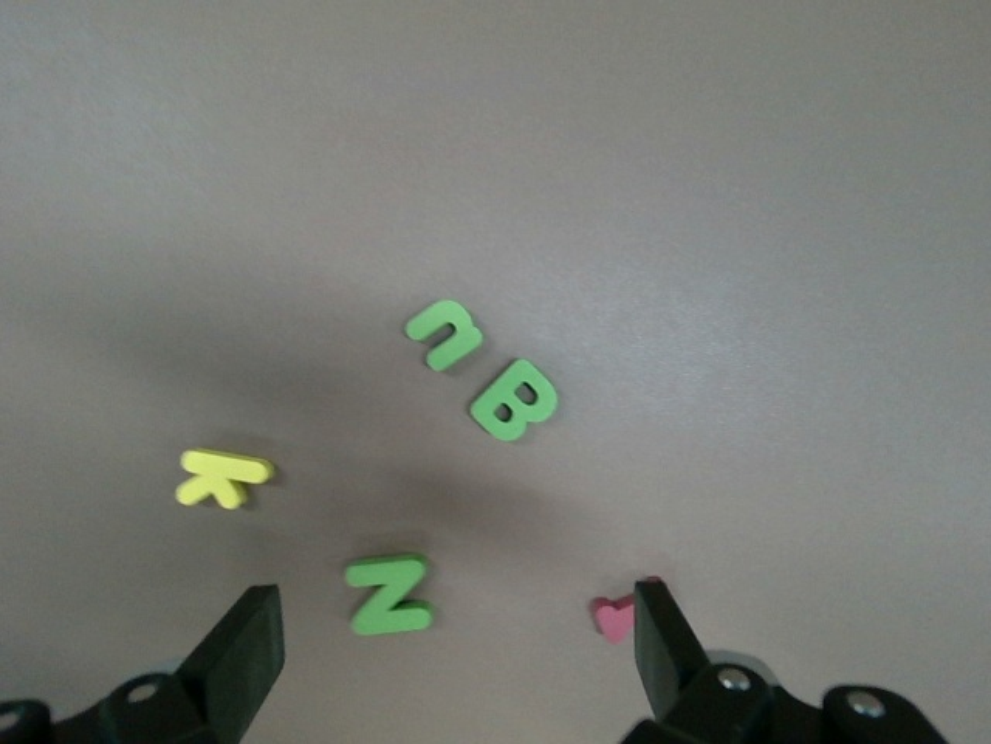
Query: How much do the fingers need to go left or right to get in line with the green letter at (x=500, y=399) in meters?
Result: Right: 0.012 m.
Query: gripper pushed 0.03 m where it points... still short of the green letter at (x=500, y=399)? (yes/no)
Result: Yes.
